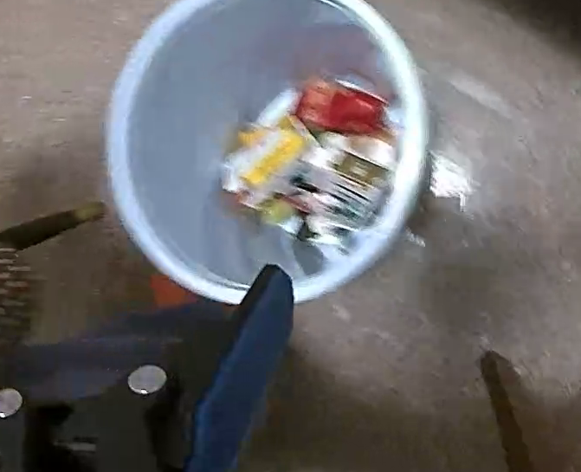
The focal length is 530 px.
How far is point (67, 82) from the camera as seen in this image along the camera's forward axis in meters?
0.730

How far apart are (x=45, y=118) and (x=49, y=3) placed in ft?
0.602

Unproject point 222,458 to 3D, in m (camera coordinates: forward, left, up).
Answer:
(0.086, 0.014, -0.038)

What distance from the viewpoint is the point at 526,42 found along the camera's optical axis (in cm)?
55.1

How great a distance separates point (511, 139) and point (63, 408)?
577 mm

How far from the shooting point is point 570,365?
561mm

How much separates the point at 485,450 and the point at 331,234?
1.074ft

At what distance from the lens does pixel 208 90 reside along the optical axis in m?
0.502

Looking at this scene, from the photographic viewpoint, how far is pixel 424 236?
599 millimetres

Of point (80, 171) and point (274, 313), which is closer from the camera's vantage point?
point (274, 313)

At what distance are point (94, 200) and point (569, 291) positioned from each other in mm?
627

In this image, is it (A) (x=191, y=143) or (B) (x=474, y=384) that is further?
(B) (x=474, y=384)

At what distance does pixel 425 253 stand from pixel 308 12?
31.3 cm

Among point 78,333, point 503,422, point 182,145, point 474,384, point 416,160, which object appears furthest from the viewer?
point 78,333

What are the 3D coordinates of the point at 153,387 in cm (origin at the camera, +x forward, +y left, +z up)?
(8.7, 2.4, -2.6)

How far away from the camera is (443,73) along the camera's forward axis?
58.1 cm

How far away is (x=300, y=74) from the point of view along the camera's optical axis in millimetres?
578

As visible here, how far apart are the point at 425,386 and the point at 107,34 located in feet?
2.078

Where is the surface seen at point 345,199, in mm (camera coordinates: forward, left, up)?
(568, -59, 39)

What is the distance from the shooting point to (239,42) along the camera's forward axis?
0.465 m

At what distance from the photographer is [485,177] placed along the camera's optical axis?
575 millimetres

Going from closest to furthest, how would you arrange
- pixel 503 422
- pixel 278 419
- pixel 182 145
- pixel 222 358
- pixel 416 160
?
pixel 222 358
pixel 416 160
pixel 503 422
pixel 182 145
pixel 278 419

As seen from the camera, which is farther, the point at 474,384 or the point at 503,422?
the point at 474,384
